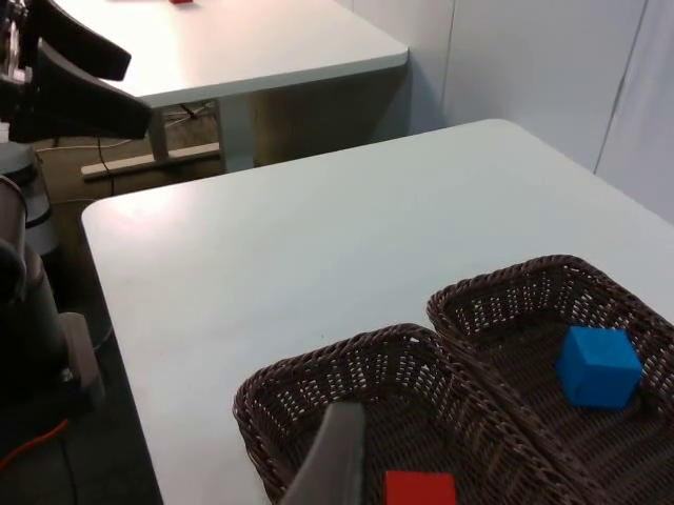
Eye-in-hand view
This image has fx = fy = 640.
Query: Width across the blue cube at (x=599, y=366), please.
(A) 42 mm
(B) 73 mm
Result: B
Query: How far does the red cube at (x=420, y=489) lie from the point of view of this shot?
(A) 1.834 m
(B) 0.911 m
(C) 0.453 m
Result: C
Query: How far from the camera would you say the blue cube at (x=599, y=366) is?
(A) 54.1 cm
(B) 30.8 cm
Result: A
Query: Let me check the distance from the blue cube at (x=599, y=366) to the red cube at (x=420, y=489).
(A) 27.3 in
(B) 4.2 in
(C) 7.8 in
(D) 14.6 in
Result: C
